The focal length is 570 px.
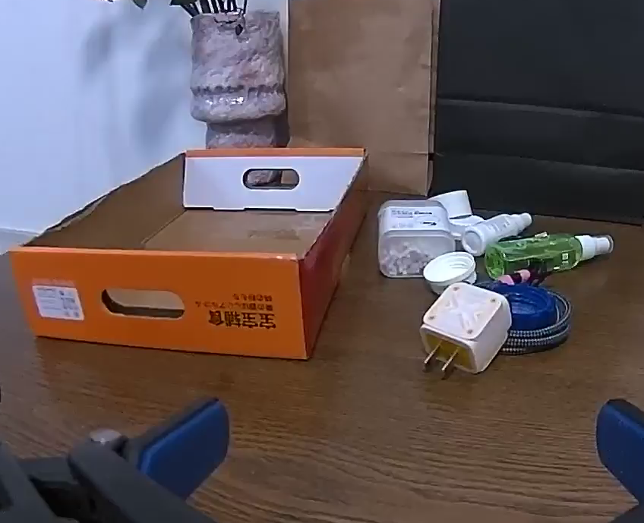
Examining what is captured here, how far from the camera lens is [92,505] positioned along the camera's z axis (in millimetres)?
79

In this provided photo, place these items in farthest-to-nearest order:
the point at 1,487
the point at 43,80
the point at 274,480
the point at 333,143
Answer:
the point at 43,80
the point at 333,143
the point at 274,480
the point at 1,487

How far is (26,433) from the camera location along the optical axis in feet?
0.978

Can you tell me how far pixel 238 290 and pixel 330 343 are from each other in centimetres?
7.7

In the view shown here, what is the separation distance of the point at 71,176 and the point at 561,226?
929mm

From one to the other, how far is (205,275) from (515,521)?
0.747 feet

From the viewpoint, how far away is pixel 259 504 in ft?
0.822

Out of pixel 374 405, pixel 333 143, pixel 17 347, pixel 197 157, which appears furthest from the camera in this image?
pixel 333 143

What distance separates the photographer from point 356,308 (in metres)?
0.431

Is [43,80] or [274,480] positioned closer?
[274,480]

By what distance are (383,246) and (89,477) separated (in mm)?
409

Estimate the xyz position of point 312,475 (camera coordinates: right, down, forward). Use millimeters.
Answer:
(-7, 106, 267)

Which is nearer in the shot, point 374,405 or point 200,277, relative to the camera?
point 374,405

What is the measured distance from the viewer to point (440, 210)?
20.06 inches

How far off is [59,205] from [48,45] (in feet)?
1.095

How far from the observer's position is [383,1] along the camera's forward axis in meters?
0.678

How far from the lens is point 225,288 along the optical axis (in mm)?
351

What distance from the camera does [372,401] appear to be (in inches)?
12.69

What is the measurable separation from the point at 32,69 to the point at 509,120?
0.953 metres

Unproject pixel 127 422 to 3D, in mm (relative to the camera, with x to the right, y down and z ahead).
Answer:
(-117, 93, 311)

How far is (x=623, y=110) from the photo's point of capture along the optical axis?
1.831 ft

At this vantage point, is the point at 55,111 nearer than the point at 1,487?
No

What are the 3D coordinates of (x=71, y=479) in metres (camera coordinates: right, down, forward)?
(-0.042, 0.035, 0.081)
